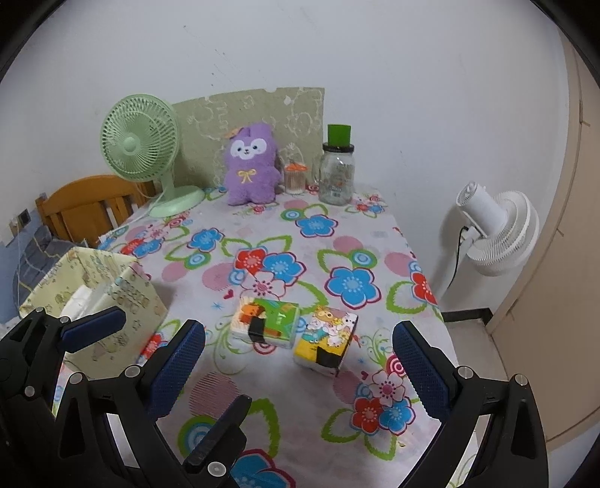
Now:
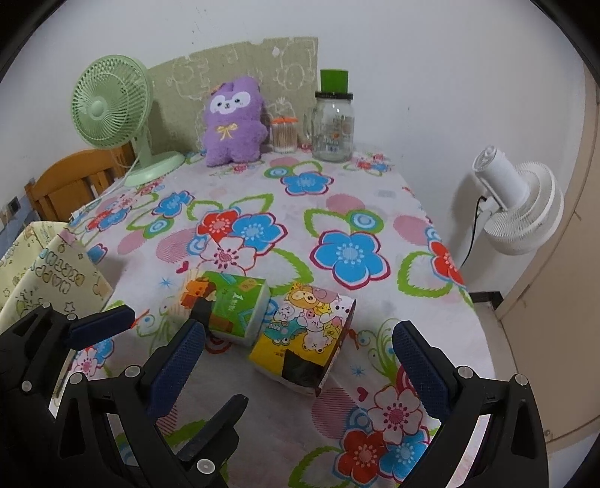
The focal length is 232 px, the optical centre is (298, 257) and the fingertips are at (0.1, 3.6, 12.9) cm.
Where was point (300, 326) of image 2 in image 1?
[324, 332]
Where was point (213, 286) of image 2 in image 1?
[263, 308]
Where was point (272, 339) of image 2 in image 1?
[308, 340]
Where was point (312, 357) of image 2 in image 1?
[333, 351]
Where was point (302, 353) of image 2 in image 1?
[327, 348]
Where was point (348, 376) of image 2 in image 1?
[355, 364]
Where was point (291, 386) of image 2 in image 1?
[320, 369]
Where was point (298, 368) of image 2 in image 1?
[325, 357]
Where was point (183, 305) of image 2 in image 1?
[242, 322]
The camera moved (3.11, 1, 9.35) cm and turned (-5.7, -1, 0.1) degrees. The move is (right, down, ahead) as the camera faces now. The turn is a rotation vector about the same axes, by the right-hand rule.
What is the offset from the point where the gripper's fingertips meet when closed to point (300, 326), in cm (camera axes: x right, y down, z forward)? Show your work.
Same point in image 1: (324, 332)
Lens distortion: too large to triangulate
Estimated depth: about 14.9 cm
Right of the camera: about 0.1 cm
Down from the camera: about 4.6 cm
From the fingertips = (right, down, depth) - fingertips = (0.1, 4.6, 14.9) - (0.1, 3.6, 12.9) = (0.0, 1.0, 2.0) cm
Between the fingers? no
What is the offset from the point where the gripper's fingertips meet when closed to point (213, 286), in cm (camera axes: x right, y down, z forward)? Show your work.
Same point in image 1: (263, 308)
Lens distortion: small
With the camera's turn undone = (263, 308) rotated by (5.7, 1, -0.1) degrees = (268, 284)
Parallax in x = 268 - 213 = 55 px
Pixels from centre = 268 - 298 = -30 px
Depth = (focal length * move right - pixels from centre * move ahead) / parallax = (232 * 3.11 - (-30) * 9.35) / 55 = (721.52 - (-280.5)) / 55 = 1002.02 / 55 = 18.2 cm
Right of the camera: about -7.0 cm
Down from the camera: about 2.4 cm
From the fingertips = (right, down, depth) - fingertips = (-7.0, 2.4, 18.2) - (0.1, 3.6, 12.9) = (-7.1, -1.2, 5.3) cm
Between the fingers? no
